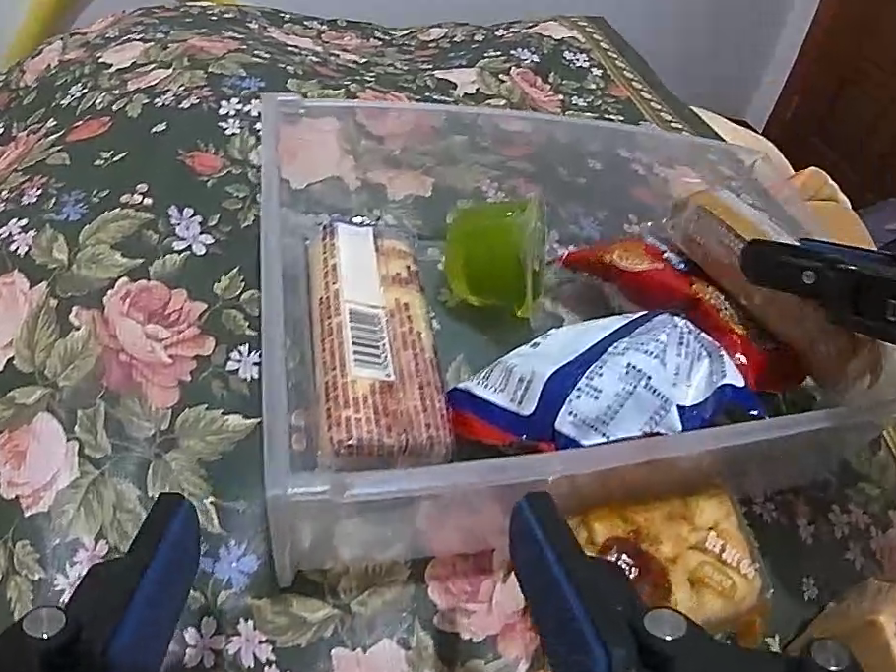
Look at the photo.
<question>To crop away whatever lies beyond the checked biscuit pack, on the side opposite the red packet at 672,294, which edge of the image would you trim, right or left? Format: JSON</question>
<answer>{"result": "left"}</answer>
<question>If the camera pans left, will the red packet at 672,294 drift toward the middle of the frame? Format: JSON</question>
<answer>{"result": "no"}</answer>
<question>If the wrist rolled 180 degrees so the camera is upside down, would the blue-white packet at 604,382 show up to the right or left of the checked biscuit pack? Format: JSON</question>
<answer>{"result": "left"}</answer>
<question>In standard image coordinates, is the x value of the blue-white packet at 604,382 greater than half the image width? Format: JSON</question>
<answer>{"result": "yes"}</answer>
